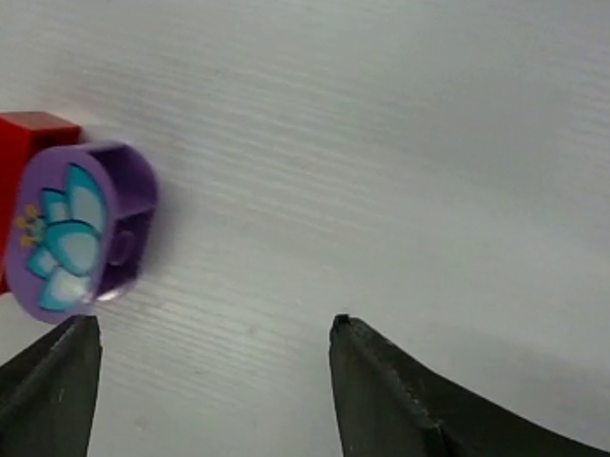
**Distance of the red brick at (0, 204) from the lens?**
It's 22.5 centimeters away.

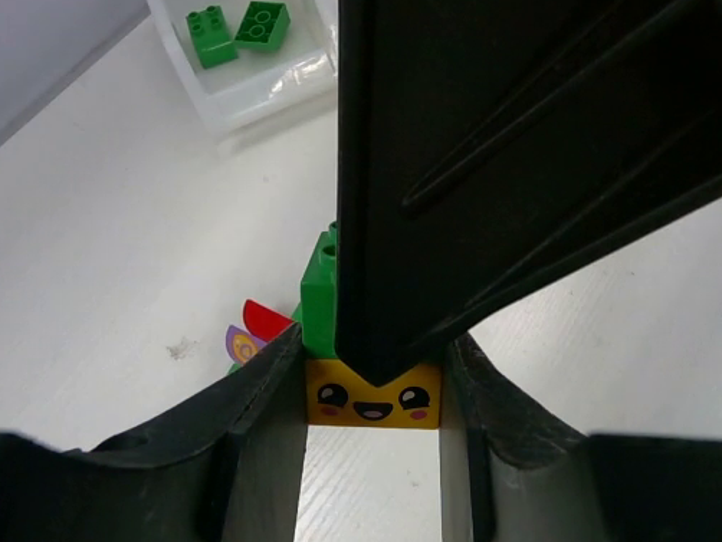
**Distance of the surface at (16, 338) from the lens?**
It's 40.3 centimeters away.

